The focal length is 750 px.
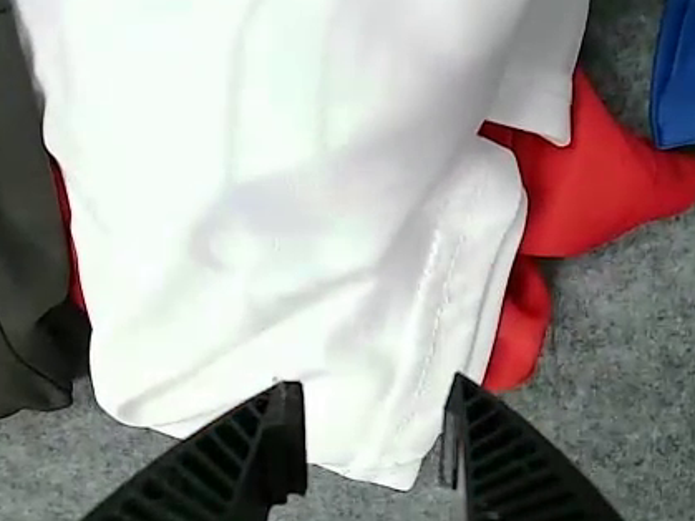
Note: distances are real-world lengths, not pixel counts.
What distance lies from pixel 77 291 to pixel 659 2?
0.186 meters

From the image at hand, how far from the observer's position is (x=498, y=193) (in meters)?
0.179

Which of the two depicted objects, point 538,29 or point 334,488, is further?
point 334,488

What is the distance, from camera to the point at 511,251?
0.189 meters

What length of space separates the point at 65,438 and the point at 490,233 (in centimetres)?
18.0

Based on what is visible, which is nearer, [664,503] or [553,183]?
[553,183]

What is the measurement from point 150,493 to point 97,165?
0.373 feet

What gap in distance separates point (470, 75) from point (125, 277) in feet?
0.322

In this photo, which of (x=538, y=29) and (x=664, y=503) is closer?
(x=538, y=29)

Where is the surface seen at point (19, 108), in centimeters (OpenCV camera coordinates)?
(-8.7, -4.0, 20.1)

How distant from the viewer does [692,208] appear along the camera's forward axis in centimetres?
22.5

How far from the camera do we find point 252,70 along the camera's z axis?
0.157 meters

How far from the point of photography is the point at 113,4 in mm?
175

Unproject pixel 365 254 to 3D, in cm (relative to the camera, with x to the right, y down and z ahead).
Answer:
(0.4, -0.1, 16.7)

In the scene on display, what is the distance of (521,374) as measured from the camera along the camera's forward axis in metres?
0.207

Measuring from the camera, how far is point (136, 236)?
0.604 feet

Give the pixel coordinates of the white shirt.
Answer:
(271,140)

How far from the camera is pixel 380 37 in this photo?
6.01 inches
